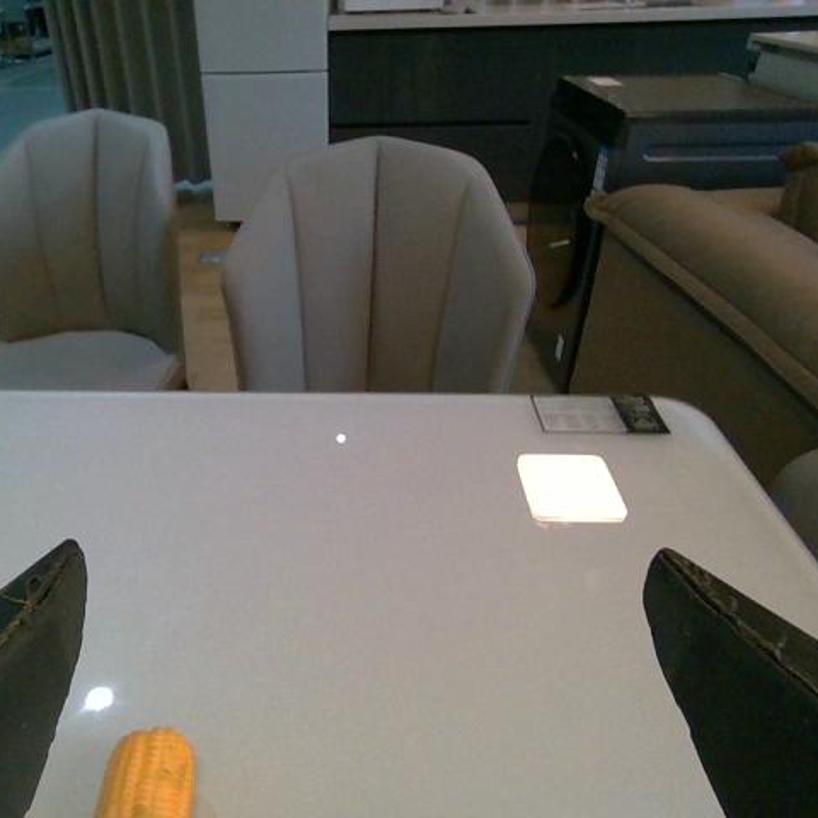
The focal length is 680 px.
wrist camera vertical offset from the tool axis to the corn @ (145,776)
In metres, please. A rough figure will do.
Answer:
Roughly 0.27 meters down.
Does the corn @ (145,776) lie left or right of the jaws?
Answer:
For the corn @ (145,776), it's left.
Along the tool's pointing axis, how far past the tip is the corn @ (145,776) (metres)? A rough figure will do.
Answer:
Still 0.14 meters.
